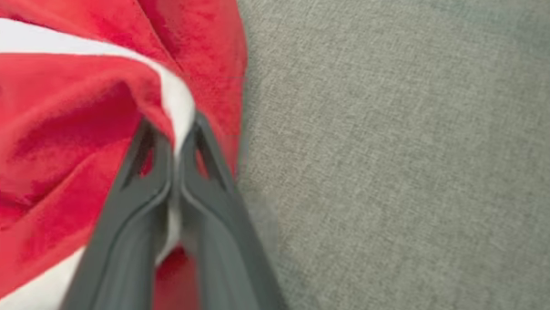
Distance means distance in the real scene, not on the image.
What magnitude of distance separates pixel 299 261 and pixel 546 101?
3.89 inches

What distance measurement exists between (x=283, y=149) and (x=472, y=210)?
61 millimetres

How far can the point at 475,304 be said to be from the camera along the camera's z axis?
0.14m

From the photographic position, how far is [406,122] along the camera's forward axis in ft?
0.56

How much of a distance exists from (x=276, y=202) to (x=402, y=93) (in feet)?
0.21

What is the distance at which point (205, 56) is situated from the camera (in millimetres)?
152

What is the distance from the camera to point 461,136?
0.17 m

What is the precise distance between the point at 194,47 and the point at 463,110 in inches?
3.74

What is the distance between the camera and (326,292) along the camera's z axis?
0.475 feet

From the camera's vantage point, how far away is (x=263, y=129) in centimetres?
17.8

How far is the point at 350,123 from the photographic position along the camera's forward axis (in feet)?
0.58

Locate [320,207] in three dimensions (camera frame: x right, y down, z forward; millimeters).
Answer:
(14, 17, 160)

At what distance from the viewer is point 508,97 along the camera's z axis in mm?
172

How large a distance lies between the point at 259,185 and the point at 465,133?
7.0cm

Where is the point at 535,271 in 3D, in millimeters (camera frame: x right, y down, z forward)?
(68, 30, 142)

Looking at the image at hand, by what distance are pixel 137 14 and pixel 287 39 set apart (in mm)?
85

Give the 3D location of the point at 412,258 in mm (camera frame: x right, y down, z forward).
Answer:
(39, 29, 147)

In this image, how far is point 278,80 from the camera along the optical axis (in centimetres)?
19.0
